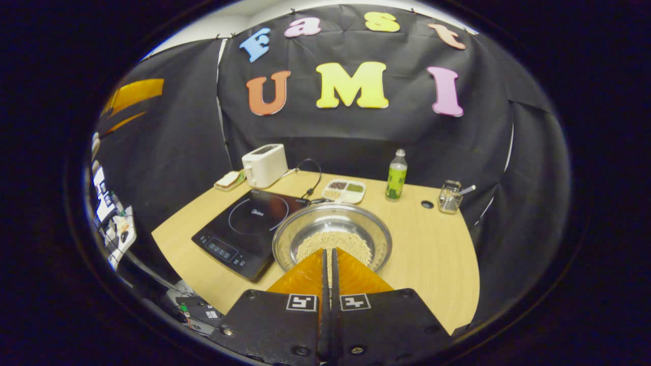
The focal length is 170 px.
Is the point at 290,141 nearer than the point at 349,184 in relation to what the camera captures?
No

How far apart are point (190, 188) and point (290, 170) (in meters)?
0.71

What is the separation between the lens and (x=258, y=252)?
0.33 m

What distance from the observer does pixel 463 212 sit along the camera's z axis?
740 millimetres

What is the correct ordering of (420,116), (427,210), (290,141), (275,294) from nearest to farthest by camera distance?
(275,294), (427,210), (420,116), (290,141)

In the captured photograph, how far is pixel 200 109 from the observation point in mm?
630

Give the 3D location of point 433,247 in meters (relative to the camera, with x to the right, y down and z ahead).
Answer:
(0.302, 0.197, 0.361)

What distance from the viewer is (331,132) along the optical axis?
0.77 m

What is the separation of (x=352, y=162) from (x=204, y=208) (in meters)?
0.75

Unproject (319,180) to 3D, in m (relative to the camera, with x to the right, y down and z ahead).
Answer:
(-0.034, -0.035, 0.740)

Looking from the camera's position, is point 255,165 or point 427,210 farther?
point 255,165

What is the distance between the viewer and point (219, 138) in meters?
0.86

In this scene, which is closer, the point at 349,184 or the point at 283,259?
the point at 283,259

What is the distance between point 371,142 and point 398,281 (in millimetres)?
671

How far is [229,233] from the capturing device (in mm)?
371

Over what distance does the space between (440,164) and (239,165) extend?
4.140 ft

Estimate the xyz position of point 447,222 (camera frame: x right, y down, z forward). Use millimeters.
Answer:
(421, 142, 440)

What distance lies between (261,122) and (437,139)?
0.96 metres

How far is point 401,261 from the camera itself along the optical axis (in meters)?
0.34

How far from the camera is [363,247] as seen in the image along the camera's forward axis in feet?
1.31

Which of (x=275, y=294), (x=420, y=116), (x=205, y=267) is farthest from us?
(x=420, y=116)

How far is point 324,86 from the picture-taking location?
0.67m

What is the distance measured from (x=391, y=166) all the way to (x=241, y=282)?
1.975 ft
